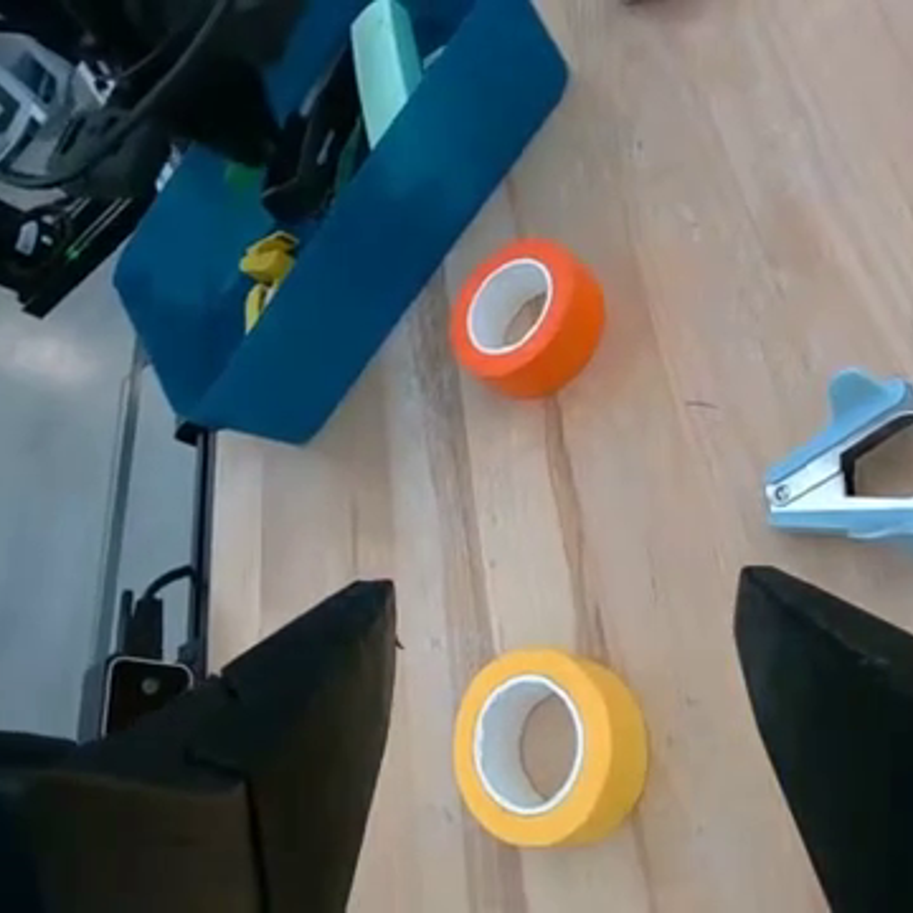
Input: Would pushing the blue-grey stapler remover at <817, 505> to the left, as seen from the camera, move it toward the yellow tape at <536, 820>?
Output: Yes
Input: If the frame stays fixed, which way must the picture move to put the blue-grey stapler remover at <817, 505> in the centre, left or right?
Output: Left
